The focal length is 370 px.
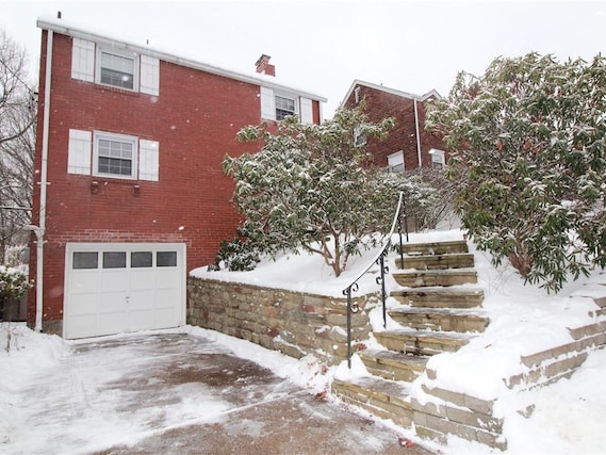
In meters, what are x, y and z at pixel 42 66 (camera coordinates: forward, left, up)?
(9.06, 6.30, 3.89)

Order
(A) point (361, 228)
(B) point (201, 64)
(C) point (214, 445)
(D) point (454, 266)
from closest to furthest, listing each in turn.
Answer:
(C) point (214, 445) → (D) point (454, 266) → (A) point (361, 228) → (B) point (201, 64)

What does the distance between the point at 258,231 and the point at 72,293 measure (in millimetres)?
5170

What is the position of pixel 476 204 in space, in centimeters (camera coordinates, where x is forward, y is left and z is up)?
(455, -219, 30)

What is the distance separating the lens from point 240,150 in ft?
36.8

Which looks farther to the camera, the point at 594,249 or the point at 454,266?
the point at 454,266

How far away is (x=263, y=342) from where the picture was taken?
675 cm

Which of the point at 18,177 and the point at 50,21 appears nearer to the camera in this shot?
the point at 50,21

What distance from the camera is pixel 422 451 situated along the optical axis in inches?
122

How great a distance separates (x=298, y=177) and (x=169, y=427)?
368 centimetres

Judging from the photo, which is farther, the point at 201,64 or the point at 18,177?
the point at 18,177

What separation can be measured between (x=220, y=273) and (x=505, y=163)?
6504mm

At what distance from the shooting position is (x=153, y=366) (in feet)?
20.4

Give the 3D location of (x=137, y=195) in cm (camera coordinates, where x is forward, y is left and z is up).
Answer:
(966, 428, 83)

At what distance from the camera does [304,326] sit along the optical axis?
5.65 m

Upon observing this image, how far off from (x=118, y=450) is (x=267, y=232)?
4.64 metres

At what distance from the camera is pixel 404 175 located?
1176cm

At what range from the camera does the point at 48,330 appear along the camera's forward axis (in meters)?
8.40

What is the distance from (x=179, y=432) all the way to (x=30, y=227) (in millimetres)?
6909

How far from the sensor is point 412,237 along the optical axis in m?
6.56

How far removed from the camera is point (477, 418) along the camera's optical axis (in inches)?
115

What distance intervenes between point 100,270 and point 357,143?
7.03 m

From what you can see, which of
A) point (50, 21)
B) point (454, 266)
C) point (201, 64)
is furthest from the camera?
point (201, 64)
